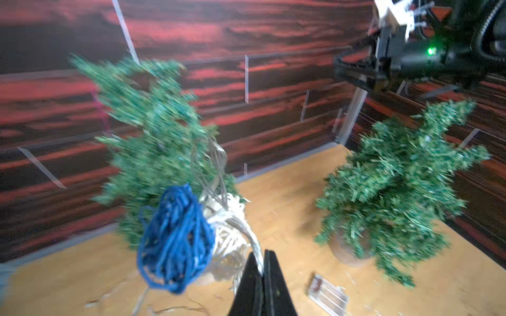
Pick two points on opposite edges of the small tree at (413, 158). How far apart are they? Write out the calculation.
Real size ≈ 25.7 cm
Endpoints: (370, 245), (441, 103)
Size in pixels = √((441 − 370)² + (245 − 103)²) = 159 px
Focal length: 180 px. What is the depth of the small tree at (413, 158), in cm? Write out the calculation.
Depth = focal length × real size / size in pixels = 180 × 25.7 / 159 = 29.1 cm
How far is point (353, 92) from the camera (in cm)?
72.4
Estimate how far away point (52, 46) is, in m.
0.261
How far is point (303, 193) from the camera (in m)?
0.620
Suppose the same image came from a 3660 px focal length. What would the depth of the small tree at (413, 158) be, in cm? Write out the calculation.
Depth = focal length × real size / size in pixels = 3660 × 25.7 / 159 = 591.6 cm
